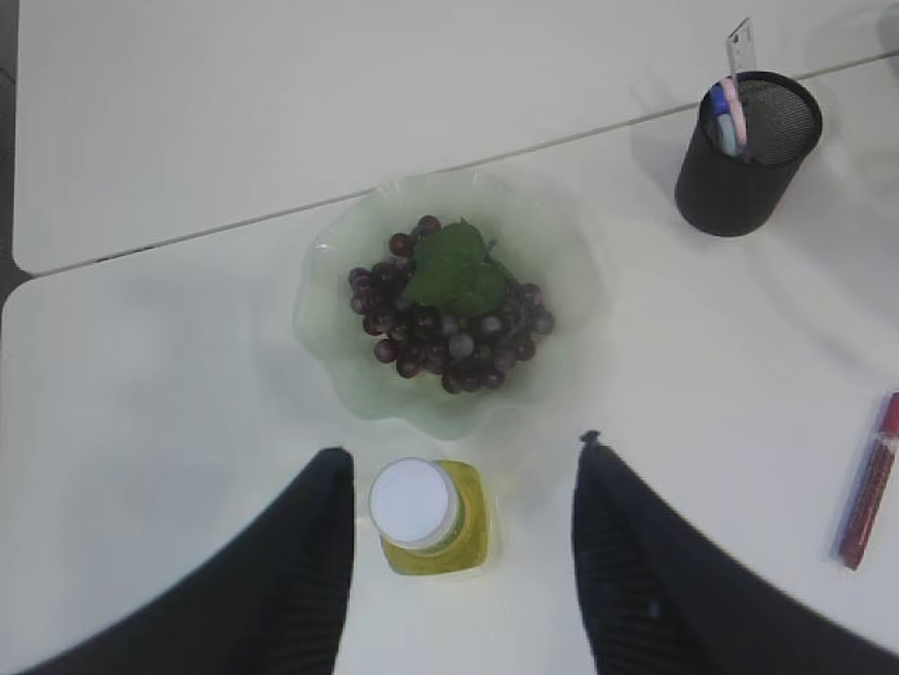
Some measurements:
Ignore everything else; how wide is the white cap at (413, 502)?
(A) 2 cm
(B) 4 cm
(B)
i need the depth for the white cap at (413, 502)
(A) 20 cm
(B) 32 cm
(B)
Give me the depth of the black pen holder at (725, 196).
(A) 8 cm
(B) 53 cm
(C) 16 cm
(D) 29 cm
(B)
